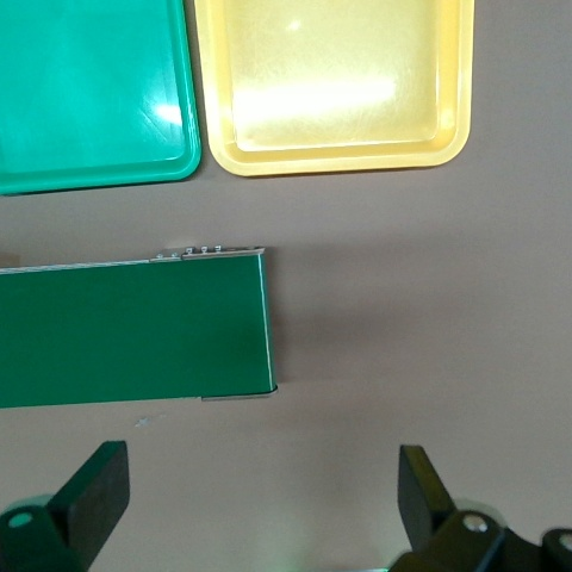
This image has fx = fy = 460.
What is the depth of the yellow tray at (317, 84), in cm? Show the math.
True size: about 26.4 cm
Opposite edges: (204, 88), (470, 88)
Size in the image = 470 - 204 = 266 px
Depth = focal length * true size / size in the image = 460 * 26.4 / 266 = 45.7 cm
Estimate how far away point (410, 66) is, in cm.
47.3
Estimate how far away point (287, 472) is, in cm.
60.2
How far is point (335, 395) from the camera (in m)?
0.572
